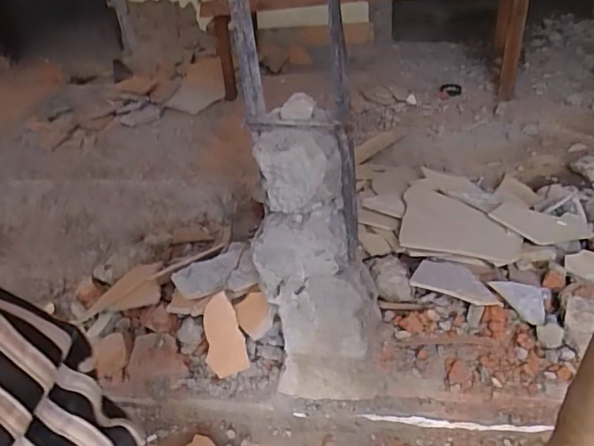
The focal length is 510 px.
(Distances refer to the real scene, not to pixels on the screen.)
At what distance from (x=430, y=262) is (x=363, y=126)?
0.897 meters

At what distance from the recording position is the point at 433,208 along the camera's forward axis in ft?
3.654

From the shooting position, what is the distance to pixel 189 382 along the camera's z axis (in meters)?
0.960

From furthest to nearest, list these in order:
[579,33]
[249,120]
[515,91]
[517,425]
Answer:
[579,33] → [515,91] → [517,425] → [249,120]

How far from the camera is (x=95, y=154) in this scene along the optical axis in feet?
5.867

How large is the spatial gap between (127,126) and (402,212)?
1.267 metres

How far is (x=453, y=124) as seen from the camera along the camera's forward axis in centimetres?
172.9

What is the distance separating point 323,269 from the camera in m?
0.746

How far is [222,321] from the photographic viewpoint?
3.027 feet

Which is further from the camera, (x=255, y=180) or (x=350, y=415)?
(x=255, y=180)

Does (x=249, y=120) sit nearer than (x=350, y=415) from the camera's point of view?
Yes

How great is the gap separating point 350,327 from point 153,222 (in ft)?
2.760

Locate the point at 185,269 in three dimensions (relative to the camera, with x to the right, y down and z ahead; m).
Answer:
(-0.220, 0.091, 1.008)

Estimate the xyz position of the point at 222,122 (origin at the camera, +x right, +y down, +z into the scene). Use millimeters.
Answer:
(-264, -354, 1807)

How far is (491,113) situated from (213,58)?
1.198m

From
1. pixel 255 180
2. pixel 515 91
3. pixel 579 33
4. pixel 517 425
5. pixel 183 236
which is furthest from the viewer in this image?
pixel 579 33

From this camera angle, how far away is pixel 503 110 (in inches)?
67.86

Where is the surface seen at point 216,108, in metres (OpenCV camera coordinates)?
(-0.306, -0.433, 1.937)

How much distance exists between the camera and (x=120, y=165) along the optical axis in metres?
1.736

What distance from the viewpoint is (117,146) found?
6.084ft

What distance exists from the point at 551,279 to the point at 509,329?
0.519 feet

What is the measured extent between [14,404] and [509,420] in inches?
32.54
